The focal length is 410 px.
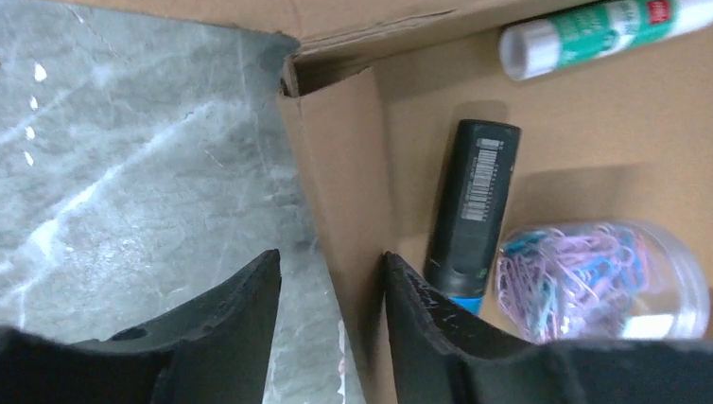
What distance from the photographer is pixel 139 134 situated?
0.473ft

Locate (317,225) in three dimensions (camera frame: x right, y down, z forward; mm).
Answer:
(-10, 6, 108)

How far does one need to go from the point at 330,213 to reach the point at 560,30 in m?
0.109

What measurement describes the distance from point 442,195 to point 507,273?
0.157 feet

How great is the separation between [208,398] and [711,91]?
239 millimetres

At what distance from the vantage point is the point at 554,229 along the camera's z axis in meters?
0.164

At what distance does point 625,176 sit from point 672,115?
1.31 inches

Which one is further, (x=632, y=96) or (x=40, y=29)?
(x=632, y=96)

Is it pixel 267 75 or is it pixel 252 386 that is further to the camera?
pixel 267 75

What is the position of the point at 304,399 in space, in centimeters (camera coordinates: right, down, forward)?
(-2.6, 9.8, 19.9)

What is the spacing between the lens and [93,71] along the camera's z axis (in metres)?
0.135

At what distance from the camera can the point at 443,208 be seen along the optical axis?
0.555 ft

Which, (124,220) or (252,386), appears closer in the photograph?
(252,386)

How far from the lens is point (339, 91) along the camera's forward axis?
10.5 cm

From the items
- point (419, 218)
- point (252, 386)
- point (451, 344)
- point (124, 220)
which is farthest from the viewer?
point (419, 218)

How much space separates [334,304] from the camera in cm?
18.5

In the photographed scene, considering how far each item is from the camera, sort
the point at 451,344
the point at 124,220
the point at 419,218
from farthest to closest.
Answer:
1. the point at 419,218
2. the point at 124,220
3. the point at 451,344

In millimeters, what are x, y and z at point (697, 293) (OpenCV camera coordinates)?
(126, 34, 151)

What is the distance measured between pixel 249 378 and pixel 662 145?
0.678 ft

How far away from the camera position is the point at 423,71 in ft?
0.517

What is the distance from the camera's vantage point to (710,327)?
22.5 cm

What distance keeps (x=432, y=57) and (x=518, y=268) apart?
0.094 metres

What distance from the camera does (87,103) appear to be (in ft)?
0.452
